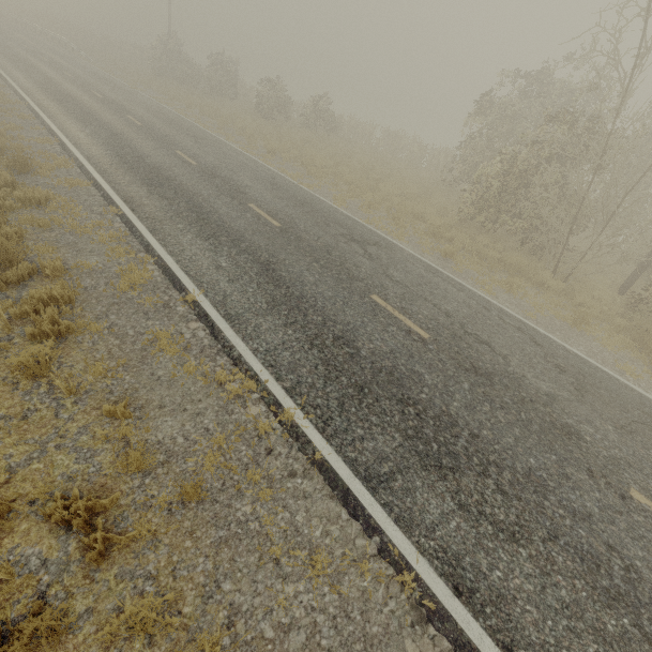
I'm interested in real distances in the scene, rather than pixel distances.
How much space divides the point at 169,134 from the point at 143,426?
16.4 metres

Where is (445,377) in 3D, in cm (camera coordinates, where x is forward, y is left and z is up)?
(658, -232, -99)

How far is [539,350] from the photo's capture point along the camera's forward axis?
814 centimetres

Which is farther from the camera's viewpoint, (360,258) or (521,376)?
(360,258)

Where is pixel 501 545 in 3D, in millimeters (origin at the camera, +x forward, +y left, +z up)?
(4323, -2232, -2787)

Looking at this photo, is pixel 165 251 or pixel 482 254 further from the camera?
pixel 482 254

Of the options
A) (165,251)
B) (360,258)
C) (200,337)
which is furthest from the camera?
(360,258)

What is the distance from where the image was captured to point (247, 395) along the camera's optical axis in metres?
5.53

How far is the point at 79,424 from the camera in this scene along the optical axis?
15.4ft

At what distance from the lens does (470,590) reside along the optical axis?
3.90 metres

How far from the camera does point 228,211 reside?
421 inches

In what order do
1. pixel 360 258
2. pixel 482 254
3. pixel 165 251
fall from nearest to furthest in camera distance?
1. pixel 165 251
2. pixel 360 258
3. pixel 482 254

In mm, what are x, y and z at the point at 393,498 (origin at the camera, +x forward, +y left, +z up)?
(4573, -904, -2307)

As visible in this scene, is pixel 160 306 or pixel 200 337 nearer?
pixel 200 337

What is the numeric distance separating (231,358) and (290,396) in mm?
1369

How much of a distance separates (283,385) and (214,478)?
1753 mm

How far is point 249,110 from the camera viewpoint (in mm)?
26278

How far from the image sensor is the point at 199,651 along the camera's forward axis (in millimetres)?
3216

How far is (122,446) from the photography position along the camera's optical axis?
4.57 meters

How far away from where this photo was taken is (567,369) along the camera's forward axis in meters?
7.74

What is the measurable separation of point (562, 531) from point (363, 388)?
336 centimetres
